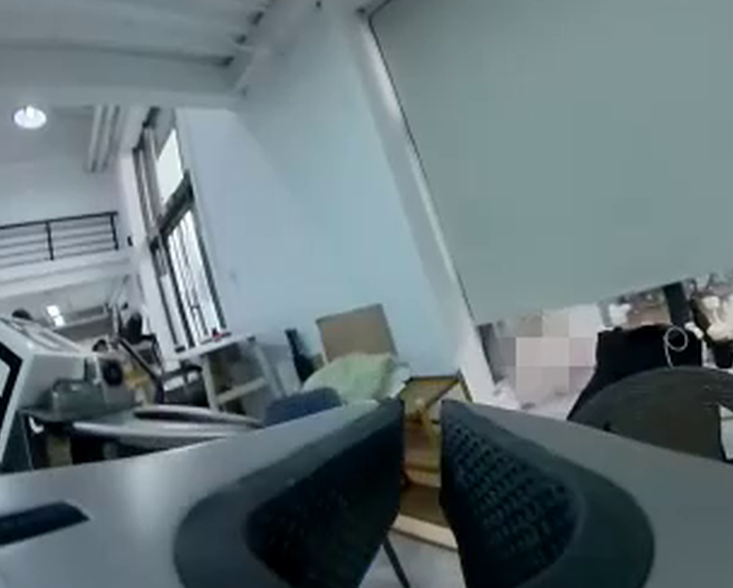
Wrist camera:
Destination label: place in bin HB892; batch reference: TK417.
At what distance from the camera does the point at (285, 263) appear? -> ~236.8 centimetres
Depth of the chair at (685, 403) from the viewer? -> ~68.0 centimetres
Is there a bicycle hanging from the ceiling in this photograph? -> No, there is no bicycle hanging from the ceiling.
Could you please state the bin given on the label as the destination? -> Bin HB892
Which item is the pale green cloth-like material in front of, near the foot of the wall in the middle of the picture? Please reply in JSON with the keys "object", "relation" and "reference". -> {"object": "pale green cloth-like material", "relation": "in front of", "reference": "brown cardboard-like panel"}
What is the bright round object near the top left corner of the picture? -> It is a ceiling light that is switched on.
